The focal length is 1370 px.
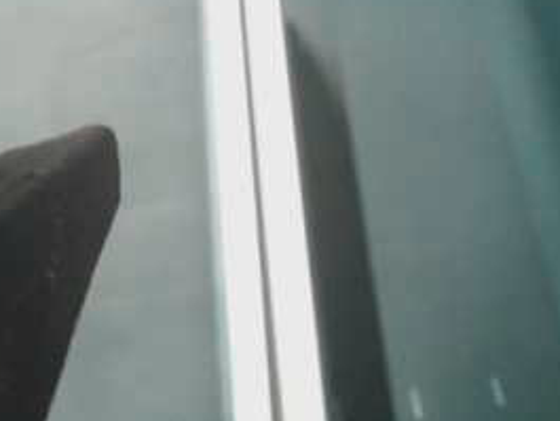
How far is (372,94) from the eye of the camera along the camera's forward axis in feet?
1.96

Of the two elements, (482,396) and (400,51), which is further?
(400,51)

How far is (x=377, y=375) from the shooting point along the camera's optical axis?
0.50 meters

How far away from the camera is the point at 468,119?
58.1cm

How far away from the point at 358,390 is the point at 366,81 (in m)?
0.16

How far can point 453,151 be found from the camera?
1.871 feet

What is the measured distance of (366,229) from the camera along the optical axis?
1.801ft

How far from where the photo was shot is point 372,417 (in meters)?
0.49

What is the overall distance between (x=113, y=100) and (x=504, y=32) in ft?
0.58

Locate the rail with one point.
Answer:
(256, 259)

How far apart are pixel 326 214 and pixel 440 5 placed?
13.2 centimetres

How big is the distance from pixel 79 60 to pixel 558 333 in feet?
0.84

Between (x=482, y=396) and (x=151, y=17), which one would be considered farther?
(x=151, y=17)

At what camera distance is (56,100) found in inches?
24.20

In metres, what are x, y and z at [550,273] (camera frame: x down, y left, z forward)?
(0.024, -0.104, 0.525)

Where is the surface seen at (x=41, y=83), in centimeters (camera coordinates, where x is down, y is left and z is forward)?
(-5.7, 10.8, 62.3)

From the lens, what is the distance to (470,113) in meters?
0.58
